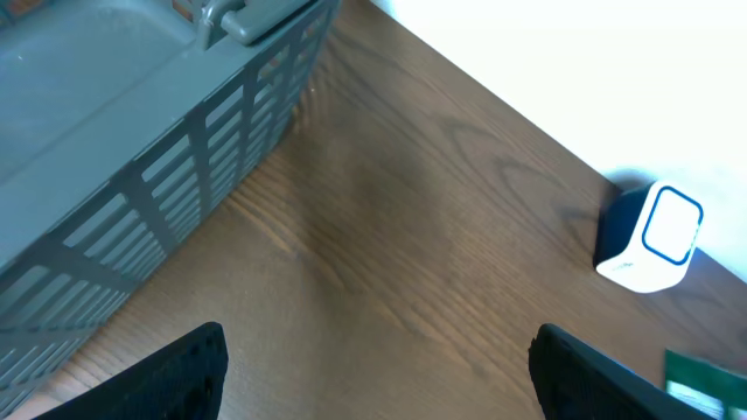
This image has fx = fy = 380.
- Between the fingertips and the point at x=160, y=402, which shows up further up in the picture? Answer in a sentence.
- In the picture, the fingertips appear further up.
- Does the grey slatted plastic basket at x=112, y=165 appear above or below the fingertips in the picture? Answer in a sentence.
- In the picture, the grey slatted plastic basket at x=112, y=165 is above the fingertips.
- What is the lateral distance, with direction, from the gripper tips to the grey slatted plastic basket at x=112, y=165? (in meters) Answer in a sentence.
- The lateral move that lines the hand up with the grey slatted plastic basket at x=112, y=165 is 0.073 meters to the left.
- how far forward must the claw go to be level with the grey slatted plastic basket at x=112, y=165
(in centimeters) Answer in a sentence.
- Along where the gripper points, the separation between its tips and the grey slatted plastic basket at x=112, y=165 is 2.9 centimeters.
